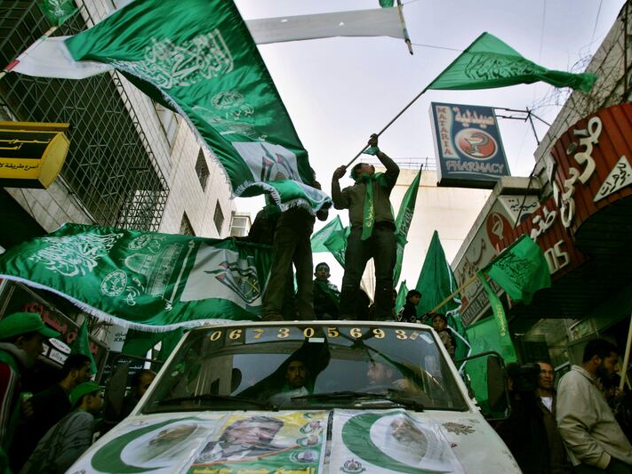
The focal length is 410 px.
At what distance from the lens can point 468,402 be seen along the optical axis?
2.55 metres

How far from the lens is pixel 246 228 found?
26.2 m

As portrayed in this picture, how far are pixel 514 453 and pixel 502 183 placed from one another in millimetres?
9473

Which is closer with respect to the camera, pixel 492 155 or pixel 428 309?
pixel 428 309

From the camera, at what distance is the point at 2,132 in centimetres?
573

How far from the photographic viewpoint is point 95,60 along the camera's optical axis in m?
3.96

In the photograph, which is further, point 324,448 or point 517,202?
point 517,202

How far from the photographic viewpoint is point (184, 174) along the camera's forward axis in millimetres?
15669

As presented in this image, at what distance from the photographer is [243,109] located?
465cm

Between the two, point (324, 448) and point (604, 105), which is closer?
point (324, 448)

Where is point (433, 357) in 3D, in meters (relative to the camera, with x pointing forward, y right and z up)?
(2.96, 0.85, -0.87)

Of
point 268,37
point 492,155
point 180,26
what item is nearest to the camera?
point 180,26

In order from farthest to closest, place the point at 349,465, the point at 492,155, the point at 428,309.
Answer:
the point at 492,155, the point at 428,309, the point at 349,465

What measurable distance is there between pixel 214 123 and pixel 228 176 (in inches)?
25.9

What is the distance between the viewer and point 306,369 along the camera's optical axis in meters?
2.81

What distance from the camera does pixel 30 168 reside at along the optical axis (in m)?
5.49

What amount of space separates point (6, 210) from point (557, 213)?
10.0 metres

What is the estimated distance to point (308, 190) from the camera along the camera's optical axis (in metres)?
4.64

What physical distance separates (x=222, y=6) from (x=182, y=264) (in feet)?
10.5

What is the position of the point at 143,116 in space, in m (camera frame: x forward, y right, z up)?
(12.07, -4.98, 3.49)

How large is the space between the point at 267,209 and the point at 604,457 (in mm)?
4676

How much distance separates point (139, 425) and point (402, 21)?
589 cm

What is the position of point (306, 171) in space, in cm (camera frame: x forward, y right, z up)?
(544, -13, 86)
